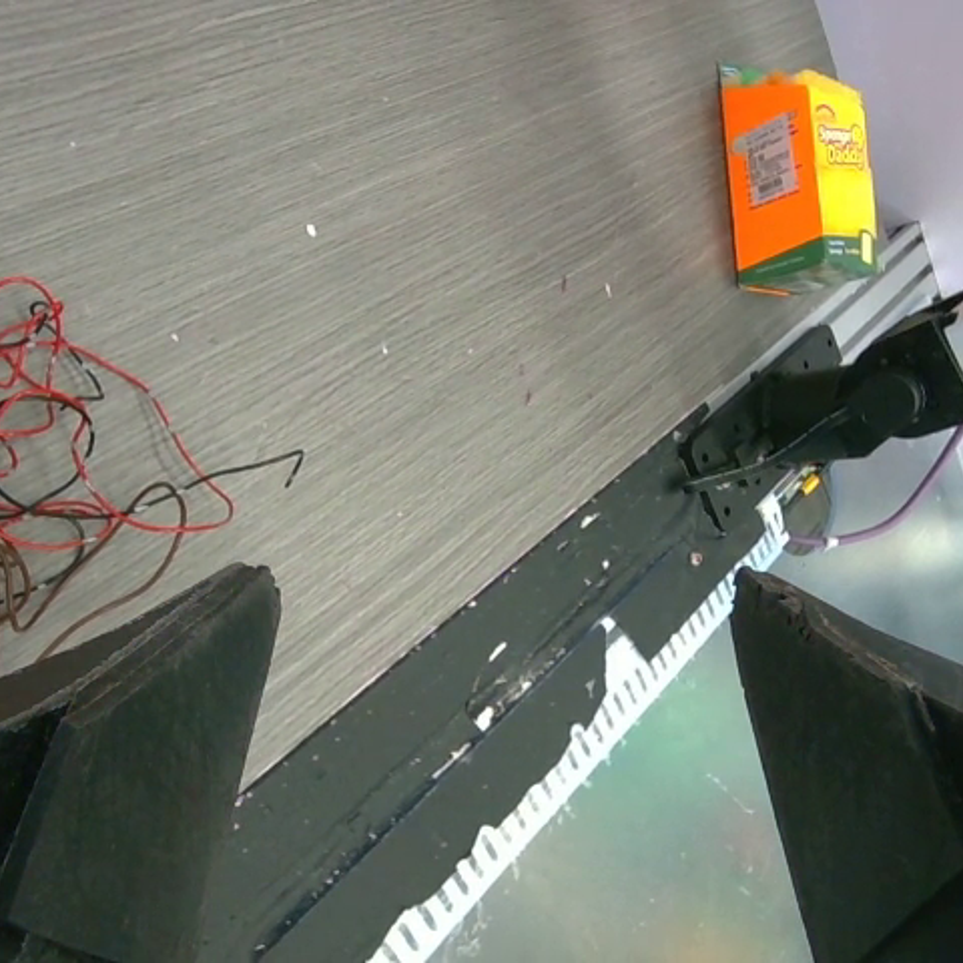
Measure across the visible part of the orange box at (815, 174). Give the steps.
Real size ≈ 9.3 cm
Opposite edges: (728, 182), (870, 170)
Apparent size = √((870 - 728)² + (182 - 170)²) = 143 px
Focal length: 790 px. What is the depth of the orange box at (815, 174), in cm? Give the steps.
Distance = focal length × real size / apparent size = 790 × 9.3 / 143 = 51.4 cm
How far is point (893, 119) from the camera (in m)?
0.68
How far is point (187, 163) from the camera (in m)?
0.32
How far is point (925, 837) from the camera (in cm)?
8.0
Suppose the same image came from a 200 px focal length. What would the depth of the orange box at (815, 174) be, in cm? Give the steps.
Distance = focal length × real size / apparent size = 200 × 9.3 / 143 = 13.0 cm
